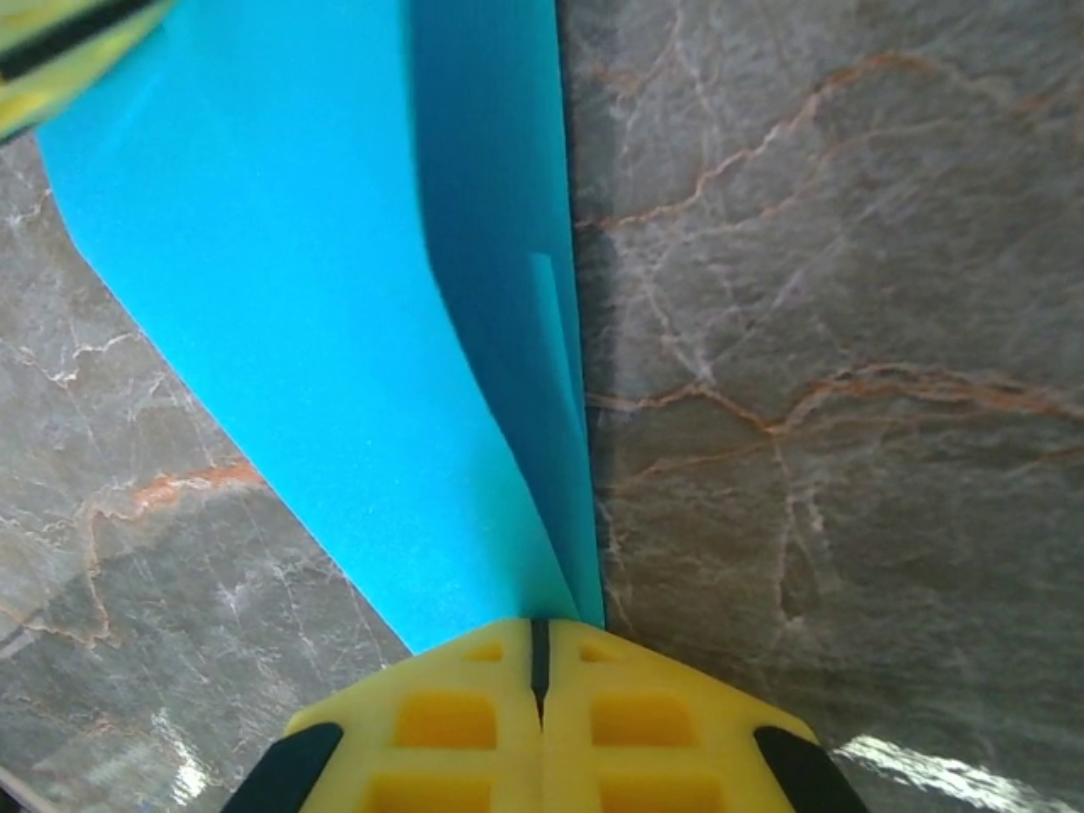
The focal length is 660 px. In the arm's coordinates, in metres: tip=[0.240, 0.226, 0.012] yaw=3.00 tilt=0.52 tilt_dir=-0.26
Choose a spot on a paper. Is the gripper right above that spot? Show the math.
Paper: at (339, 339)
Where the gripper would land: (552, 648)
Gap right in the picture ≈ -0.028 m
Gap up in the picture ≈ 0.042 m
Picture right, in the arm's axes = (cos(yaw), sin(yaw)) = (cos(3.00), sin(3.00)) = (-0.990, 0.141)
Picture up, in the arm's axes = (-sin(yaw), cos(yaw)) = (-0.141, -0.990)
Move = gap right * picture right + gap up * picture up = -0.028 * (-0.990, 0.141) + 0.042 * (-0.141, -0.990) = (0.022, -0.046) m
Goal = tip + move = (0.240, 0.226) + (0.022, -0.046) = (0.262, 0.180) m
Distance to move = sqrt(0.022^2 + (-0.046)^2) = 0.051 m
Lined up (within 0.02 m)? 0.051 >= 0.02, so no
